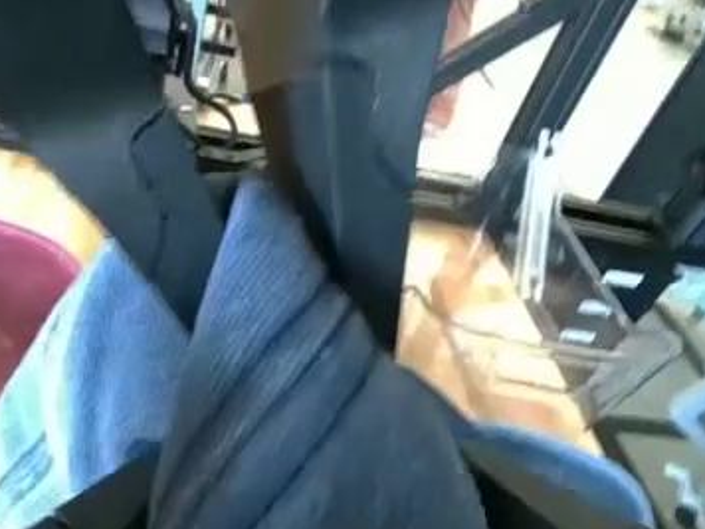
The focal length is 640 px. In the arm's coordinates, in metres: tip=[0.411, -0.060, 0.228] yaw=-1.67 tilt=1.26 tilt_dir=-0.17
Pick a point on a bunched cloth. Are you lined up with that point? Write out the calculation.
Bunched cloth: pixel (303, 426)
Where the gripper would land if it went straight down: (337, 471)
Offset right in the picture ≈ -0.014 m
Offset up in the picture ≈ -0.021 m, after correcting for the viewing angle (in raw pixels, the point is above the landing spot)
Picture right, in the arm's axes = (cos(yaw), sin(yaw)) = (cos(-1.67), sin(-1.67)) = (-0.099, -0.995)
Picture up, in the arm's axes = (-sin(yaw), cos(yaw)) = (0.995, -0.099)
Move = offset right * picture right + offset up * picture up = -0.014 * (-0.099, -0.995) + (-0.021) * (0.995, -0.099) = (-0.020, 0.016) m
Goal = tip + move = (0.411, -0.060) + (-0.020, 0.016) = (0.391, -0.044) m
Length of the move = sqrt((-0.020)^2 + 0.016^2) = 0.026 m
Lined up (within 0.02 m)? 0.026 >= 0.02, so no
